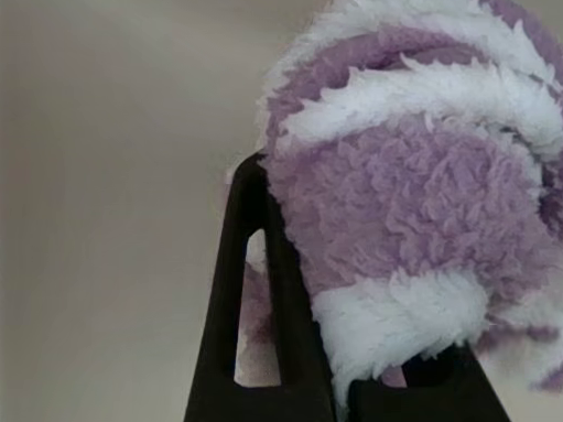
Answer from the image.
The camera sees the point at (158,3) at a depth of 13.6 in.
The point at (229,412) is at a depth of 3.2 in.
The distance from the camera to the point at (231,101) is 14.5 in.
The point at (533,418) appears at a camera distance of 13.9 in.
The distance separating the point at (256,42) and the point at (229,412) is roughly 11.7 in.
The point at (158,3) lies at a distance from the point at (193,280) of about 5.3 in.
